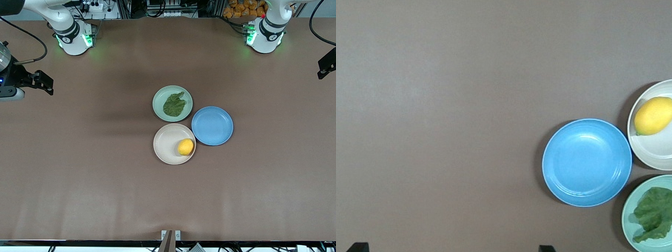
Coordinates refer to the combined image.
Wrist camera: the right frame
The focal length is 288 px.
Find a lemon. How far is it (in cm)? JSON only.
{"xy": [654, 115], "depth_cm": 57.3}
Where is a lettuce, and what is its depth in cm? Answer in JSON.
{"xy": [656, 212], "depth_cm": 65.1}
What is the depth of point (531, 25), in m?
0.61
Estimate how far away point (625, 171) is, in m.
0.63
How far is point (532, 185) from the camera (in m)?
0.66
